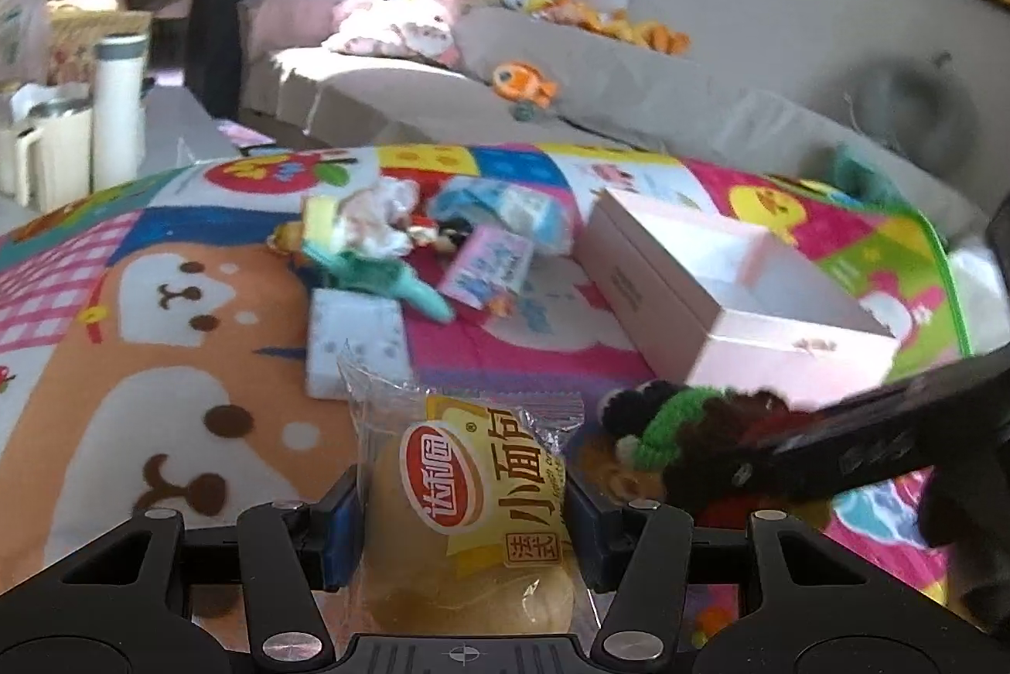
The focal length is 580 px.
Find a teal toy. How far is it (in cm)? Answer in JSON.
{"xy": [383, 277], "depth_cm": 31.7}
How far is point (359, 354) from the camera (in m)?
0.272
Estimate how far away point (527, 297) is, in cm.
39.9
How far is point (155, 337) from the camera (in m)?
0.268
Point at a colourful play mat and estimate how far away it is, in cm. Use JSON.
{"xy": [74, 370], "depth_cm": 23.6}
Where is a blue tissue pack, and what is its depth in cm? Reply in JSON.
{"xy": [515, 211], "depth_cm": 43.2}
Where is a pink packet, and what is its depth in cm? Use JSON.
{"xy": [492, 261], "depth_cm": 37.8}
